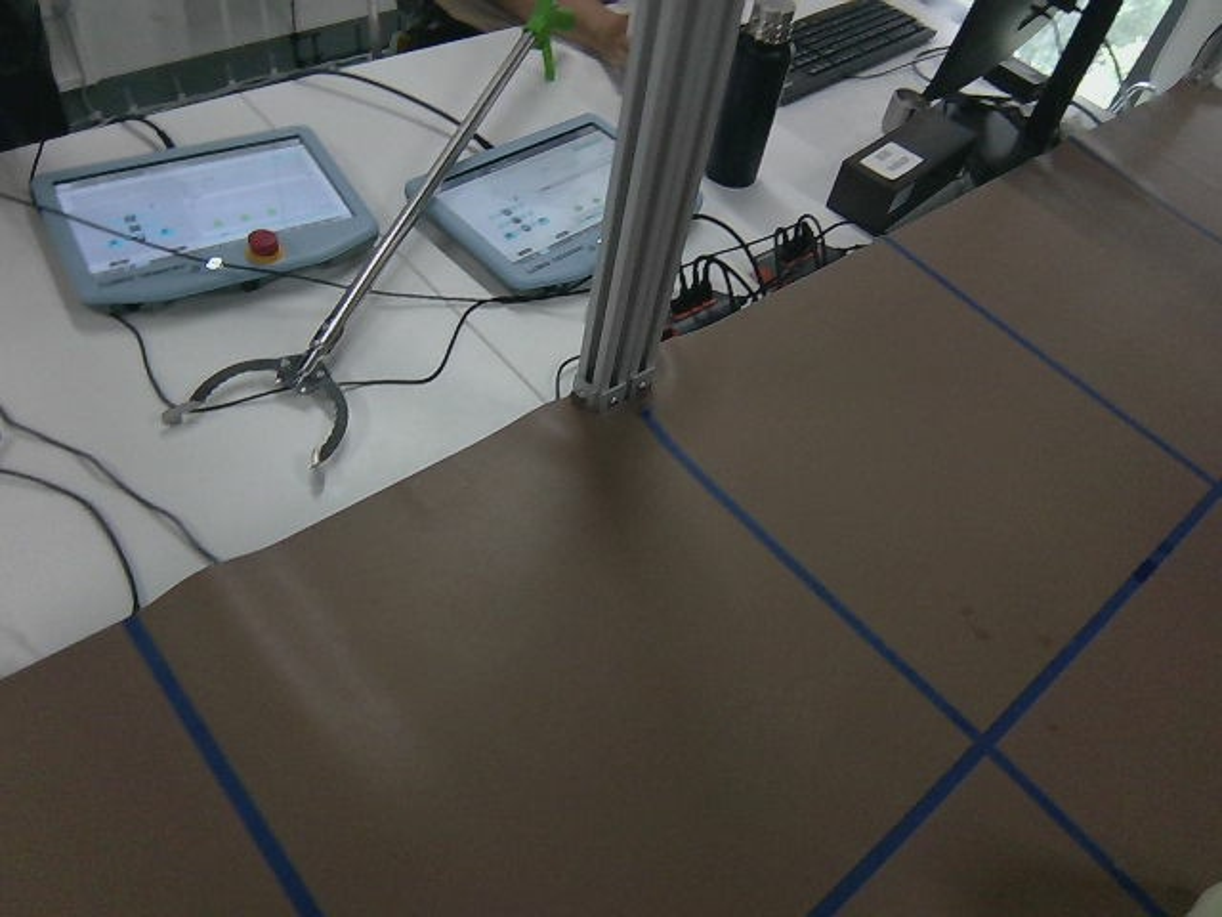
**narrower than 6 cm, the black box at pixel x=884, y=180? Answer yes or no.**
No.

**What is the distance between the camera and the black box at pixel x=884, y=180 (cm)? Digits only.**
108.4

